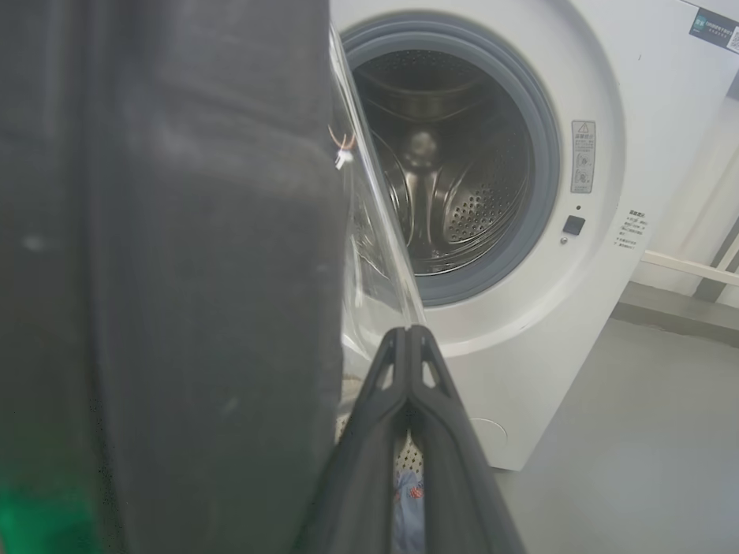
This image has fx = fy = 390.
quick q: the spot at column 371, row 56 under 300 millimetres from the cam?
Answer: no
The spot at column 655, row 314 is how far from the camera? A rough figure will do. Answer in a sentence.
Answer: The camera is 1226 millimetres from the spot at column 655, row 314.
In this image, is the spot at column 524, row 183 over 300 millimetres away from the camera?
Answer: yes
Between the spot at column 662, row 527 and the spot at column 610, row 203, what's closest to the camera? Tell me briefly.
Answer: Going with the spot at column 610, row 203.
